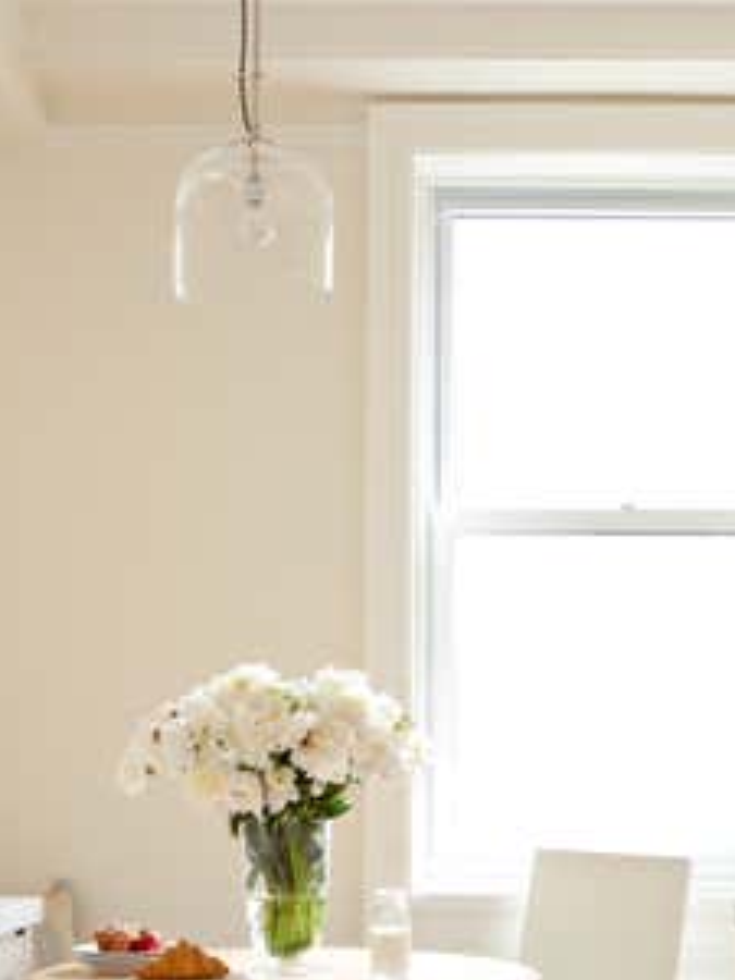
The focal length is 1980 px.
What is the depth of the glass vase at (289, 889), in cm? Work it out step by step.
Endpoints: (283, 817), (283, 962)
Actual span ≈ 27.1 cm
Apparent span = 962 − 817 = 145 px
Depth = focal length × actual span ÷ apparent span = 1980 × 27.1 ÷ 145 = 370.1 cm
